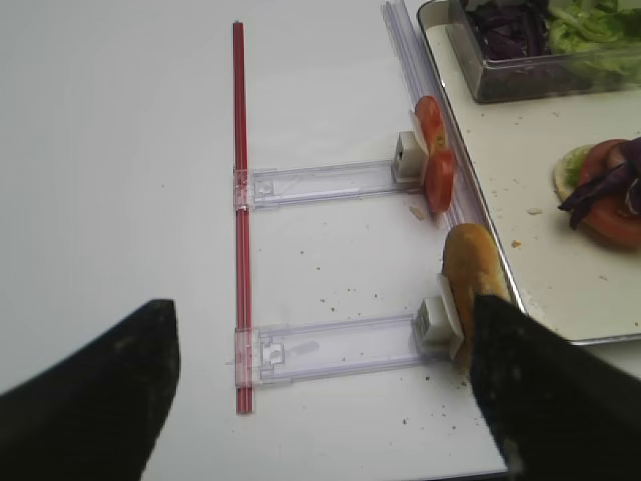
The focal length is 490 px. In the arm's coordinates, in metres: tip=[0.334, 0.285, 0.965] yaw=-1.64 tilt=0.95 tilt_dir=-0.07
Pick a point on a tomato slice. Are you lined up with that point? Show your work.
Tomato slice: at (439, 172)
Spot straight below the gripper: (317, 455)
Gap right in the picture: about 0.086 m
Gap up in the picture: about 0.174 m
Picture right, in the arm's axes = (cos(yaw), sin(yaw)) = (cos(-1.64), sin(-1.64)) = (-0.069, -0.998)
Picture up, in the arm's axes = (-sin(yaw), cos(yaw)) = (0.998, -0.069)
Move = gap right * picture right + gap up * picture up = 0.086 * (-0.069, -0.998) + 0.174 * (0.998, -0.069) = (0.168, -0.098) m
Target = tip + move = (0.334, 0.285) + (0.168, -0.098) = (0.502, 0.187) m
Distance to move = sqrt(0.168^2 + (-0.098)^2) = 0.194 m
Lined up (within 0.02 m)? 0.194 >= 0.02, so no
